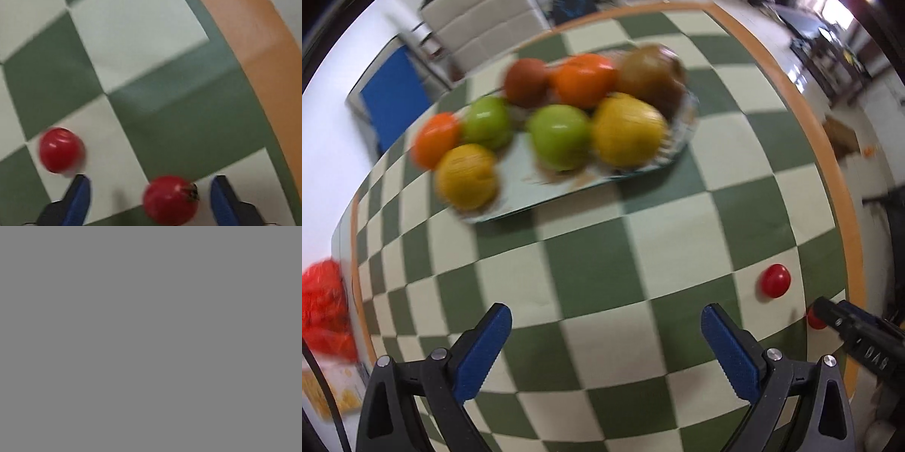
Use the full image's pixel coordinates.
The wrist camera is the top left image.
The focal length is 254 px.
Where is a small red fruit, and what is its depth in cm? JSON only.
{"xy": [171, 200], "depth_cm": 13.8}
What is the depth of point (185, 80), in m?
0.16
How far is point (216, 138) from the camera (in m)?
0.15
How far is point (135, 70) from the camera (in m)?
0.17
